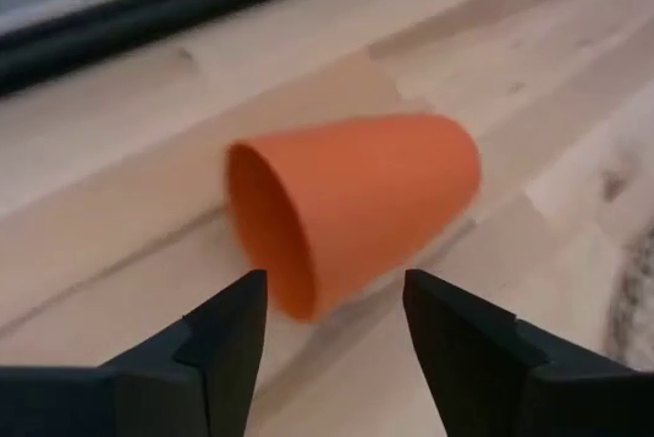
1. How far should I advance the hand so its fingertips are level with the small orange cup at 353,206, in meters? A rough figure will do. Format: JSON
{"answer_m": 0.05}
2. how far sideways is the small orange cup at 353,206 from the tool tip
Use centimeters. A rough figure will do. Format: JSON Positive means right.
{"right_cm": 1}
